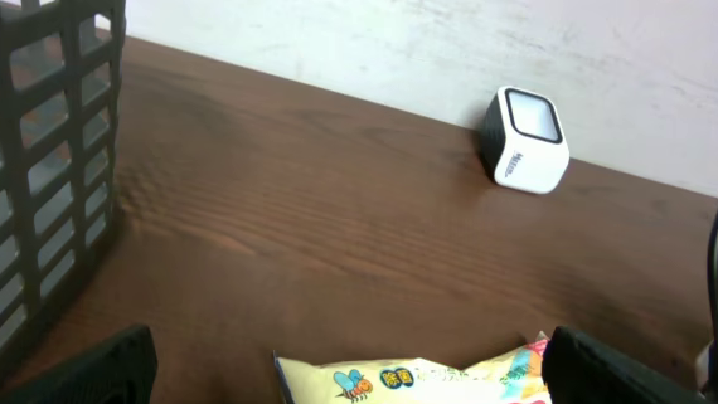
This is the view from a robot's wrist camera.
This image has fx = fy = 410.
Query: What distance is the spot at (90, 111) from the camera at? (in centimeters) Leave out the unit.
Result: 17.5
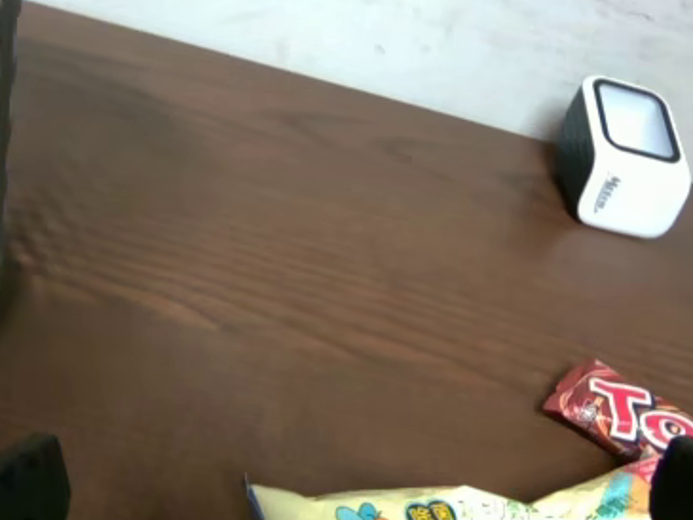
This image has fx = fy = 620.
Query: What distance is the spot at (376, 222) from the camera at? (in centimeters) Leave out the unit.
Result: 41.9
